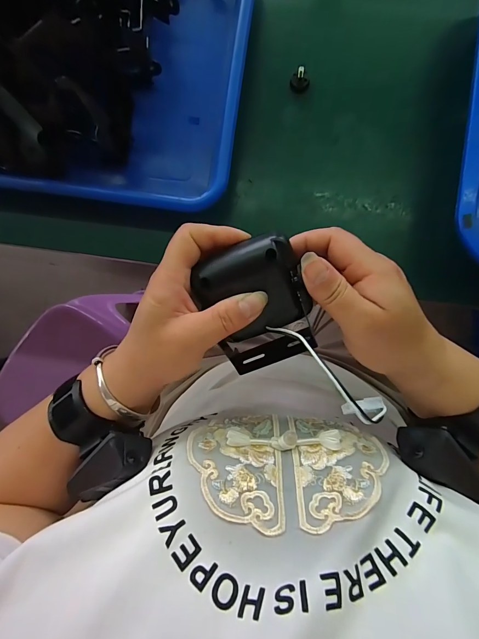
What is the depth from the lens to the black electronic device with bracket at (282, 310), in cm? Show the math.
Opposite edges: (258, 236), (368, 424)
True size parallel to the image plane ≈ 14.5 cm
Size in pixels = √((368 − 258)² + (424 − 236)²) = 218 px
Focal length ≈ 320 px
Depth = focal length × true size ÷ size in pixels = 320 × 14.5 ÷ 218 = 21.3 cm
